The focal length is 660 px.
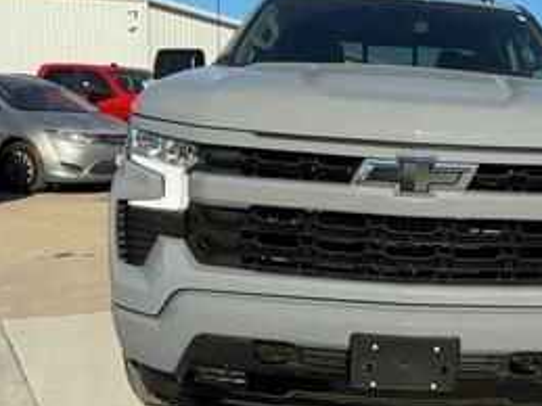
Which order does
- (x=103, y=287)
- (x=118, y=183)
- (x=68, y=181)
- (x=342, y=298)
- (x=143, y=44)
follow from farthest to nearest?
1. (x=143, y=44)
2. (x=68, y=181)
3. (x=103, y=287)
4. (x=118, y=183)
5. (x=342, y=298)

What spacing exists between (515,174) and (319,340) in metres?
0.79

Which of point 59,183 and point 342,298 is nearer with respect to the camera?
point 342,298

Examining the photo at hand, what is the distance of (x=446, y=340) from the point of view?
188 cm

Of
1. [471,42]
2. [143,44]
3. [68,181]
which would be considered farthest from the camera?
[143,44]

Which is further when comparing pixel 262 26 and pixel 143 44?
pixel 143 44

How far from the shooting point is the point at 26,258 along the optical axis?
20.1 feet

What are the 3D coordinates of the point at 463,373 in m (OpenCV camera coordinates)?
(0.58, 0.51, 1.91)

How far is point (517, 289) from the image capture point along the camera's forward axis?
6.35 ft

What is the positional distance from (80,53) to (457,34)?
2657 centimetres

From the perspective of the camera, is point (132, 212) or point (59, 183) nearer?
point (132, 212)

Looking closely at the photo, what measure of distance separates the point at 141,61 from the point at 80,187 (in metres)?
17.8

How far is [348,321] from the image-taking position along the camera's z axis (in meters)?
1.91

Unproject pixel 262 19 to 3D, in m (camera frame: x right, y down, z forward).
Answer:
(-0.03, -0.99, 3.68)

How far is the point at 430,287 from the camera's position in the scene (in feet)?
6.39

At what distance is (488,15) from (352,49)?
36.5 inches

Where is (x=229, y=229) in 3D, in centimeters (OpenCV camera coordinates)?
(-12, 8, 210)

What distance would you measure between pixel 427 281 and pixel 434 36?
6.28 ft

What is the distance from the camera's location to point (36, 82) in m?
11.0

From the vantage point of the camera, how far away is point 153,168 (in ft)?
7.22

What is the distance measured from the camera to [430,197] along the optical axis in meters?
1.95

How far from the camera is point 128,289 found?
2.17 metres

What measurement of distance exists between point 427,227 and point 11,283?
4.13 m
